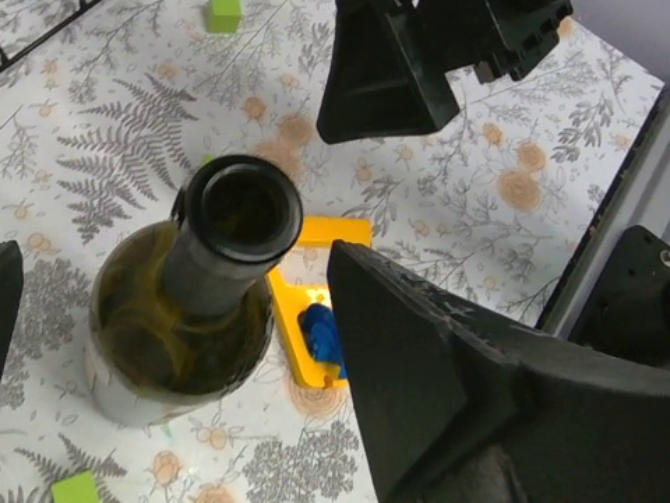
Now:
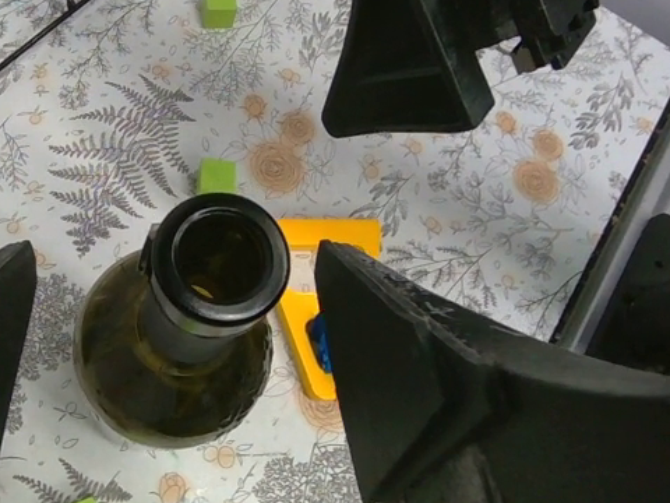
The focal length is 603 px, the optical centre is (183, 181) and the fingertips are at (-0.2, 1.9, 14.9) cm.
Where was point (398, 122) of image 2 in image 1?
[380, 128]
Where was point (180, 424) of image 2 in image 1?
[187, 382]
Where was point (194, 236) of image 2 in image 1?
[220, 193]
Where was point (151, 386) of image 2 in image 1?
[163, 344]
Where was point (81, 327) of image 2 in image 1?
[97, 297]
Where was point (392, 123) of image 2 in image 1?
[375, 130]
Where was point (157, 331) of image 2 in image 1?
[178, 282]
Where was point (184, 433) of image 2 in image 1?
[190, 391]
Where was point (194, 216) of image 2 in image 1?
[223, 171]
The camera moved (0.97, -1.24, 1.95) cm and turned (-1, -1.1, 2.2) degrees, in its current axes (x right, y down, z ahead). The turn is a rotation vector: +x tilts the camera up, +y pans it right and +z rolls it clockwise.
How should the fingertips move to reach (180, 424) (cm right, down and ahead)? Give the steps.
Same point in image 1: (187, 382)
Lens distortion: small
With the camera's turn undone = (187, 382) rotated by (1, 1.1, -2.2) degrees = (206, 370)
Disparity in y = 370 - 424 = -54 px
Pixels from centre = 370 - 181 = 189 px
Depth = (focal length · move down - pixels from centre · move ahead) / disparity = (603 · (-1.24) - 189 · 1.95) / (-54) = (-747.72 - 368.55) / (-54) = -1116.27 / (-54) = 20.7 cm
Right of the camera = (x - centre x) · depth / focal length = (180 - 183) · 20.7 / 603 = -0.1 cm
Down from the camera = (y - centre y) · depth / focal length = (424 - 181) · 20.7 / 603 = 8.3 cm
From the fingertips = (right, down, depth) - fingertips = (-0.1, 8.3, 20.7) - (-0.2, 1.9, 14.9) = (0.1, 6.4, 5.8) cm
Between the fingers? no
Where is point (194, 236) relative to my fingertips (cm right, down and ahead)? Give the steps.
Same point in image 1: (220, 193)
Lens distortion: small
With the camera's turn undone = (220, 193) rotated by (1, 1.1, -2.2) degrees = (232, 181)
Disparity in y = 181 - 236 = -55 px
Pixels from centre = 181 - 181 = 0 px
Depth = (focal length · move down - pixels from centre · move ahead) / disparity = (603 · (-1.24) - 0 · 1.95) / (-55) = (-747.72 - 0) / (-55) = -747.72 / (-55) = 13.6 cm
Right of the camera = (x - centre x) · depth / focal length = (194 - 183) · 13.6 / 603 = 0.2 cm
Down from the camera = (y - centre y) · depth / focal length = (236 - 181) · 13.6 / 603 = 1.2 cm
From the fingertips = (right, down, depth) - fingertips = (0.2, 1.2, 13.6) - (-0.2, 1.9, 14.9) = (0.4, -0.7, -1.3) cm
Between the fingers? maybe
